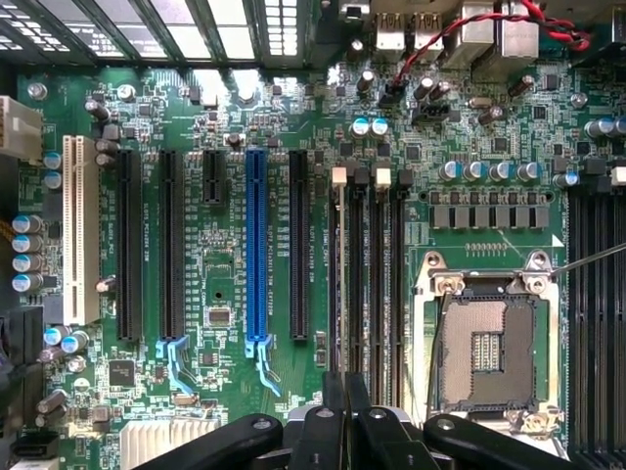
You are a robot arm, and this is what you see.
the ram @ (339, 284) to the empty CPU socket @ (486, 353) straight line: 8.4 centimetres
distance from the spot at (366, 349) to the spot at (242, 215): 9.0 centimetres
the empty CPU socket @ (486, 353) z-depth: 19.5 centimetres
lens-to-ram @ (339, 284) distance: 19.0 centimetres
